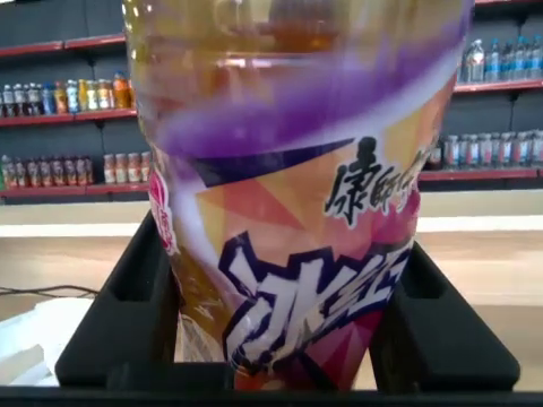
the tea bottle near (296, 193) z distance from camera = 6.3 cm
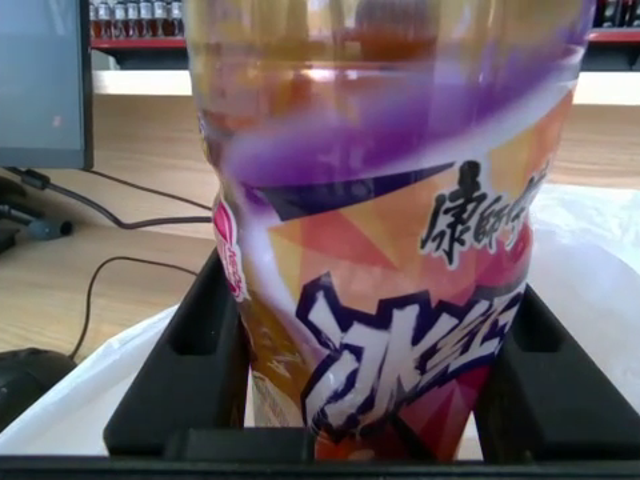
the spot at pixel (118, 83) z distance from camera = 34.7 cm
